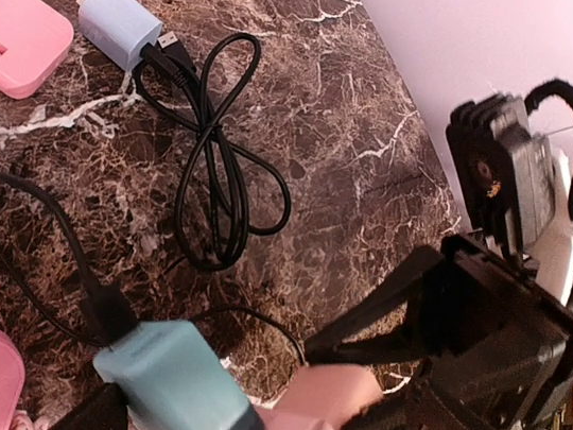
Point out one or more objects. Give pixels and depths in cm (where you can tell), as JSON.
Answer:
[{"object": "black cable coil", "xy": [214, 158]}, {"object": "pale blue plug", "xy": [119, 22], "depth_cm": 16.0}, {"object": "pink square adapter", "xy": [10, 26], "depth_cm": 13.7}]

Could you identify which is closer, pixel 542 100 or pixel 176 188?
pixel 542 100

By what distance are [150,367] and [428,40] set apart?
560 millimetres

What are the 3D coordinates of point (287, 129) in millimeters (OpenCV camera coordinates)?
(1, -68, 286)

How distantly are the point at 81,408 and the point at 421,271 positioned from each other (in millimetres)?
145

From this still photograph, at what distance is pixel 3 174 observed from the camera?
0.142 m

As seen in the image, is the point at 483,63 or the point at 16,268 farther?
the point at 483,63

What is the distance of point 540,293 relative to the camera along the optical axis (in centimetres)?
12.9

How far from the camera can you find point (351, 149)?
34.1cm

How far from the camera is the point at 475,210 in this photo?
132 mm

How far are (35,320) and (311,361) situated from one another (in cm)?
13.3

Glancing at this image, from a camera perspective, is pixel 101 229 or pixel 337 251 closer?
pixel 101 229

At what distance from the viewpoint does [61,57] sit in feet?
0.538

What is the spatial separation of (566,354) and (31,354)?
233mm

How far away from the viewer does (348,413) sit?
0.395 feet

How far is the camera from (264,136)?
26.7cm

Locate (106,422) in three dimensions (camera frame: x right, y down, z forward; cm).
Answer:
(-4.6, 5.4, 7.6)

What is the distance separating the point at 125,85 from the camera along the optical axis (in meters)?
0.198
